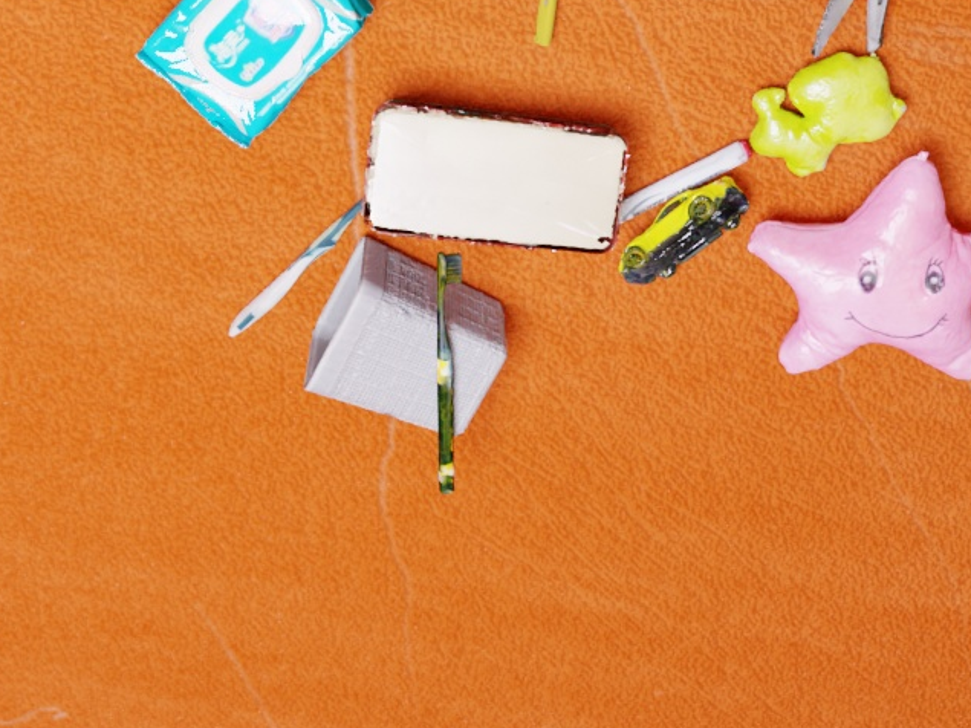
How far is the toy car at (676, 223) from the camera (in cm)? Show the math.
Opposite edges: (620, 273), (739, 187)
Physical size parallel to the image plane ≈ 10.2 cm
Size in pixels = √((739 − 620)² + (273 − 187)²) = 147 px
Focal length ≈ 1400 px
Depth = focal length × physical size / size in pixels = 1400 × 10.2 / 147 = 97.1 cm
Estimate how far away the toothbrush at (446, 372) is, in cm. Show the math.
Opposite edges: (448, 253), (448, 493)
Physical size parallel to the image plane ≈ 15.9 cm
Size in pixels = 493 − 253 = 240 px
Depth = focal length × physical size / size in pixels = 1400 × 15.9 / 240 = 92.8 cm
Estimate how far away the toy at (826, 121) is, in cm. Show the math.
Opposite edges: (752, 149), (888, 75)
Physical size parallel to the image plane ≈ 10.6 cm
Size in pixels = √((888 − 752)² + (149 − 75)²) = 155 px
Depth = focal length × physical size / size in pixels = 1400 × 10.6 / 155 = 95.7 cm
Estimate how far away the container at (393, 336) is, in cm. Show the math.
Opposite edges: (324, 306), (490, 388)
Physical size parallel to the image plane ≈ 12.8 cm
Size in pixels = √((490 − 324)² + (388 − 306)²) = 185 px
Depth = focal length × physical size / size in pixels = 1400 × 12.8 / 185 = 96.9 cm
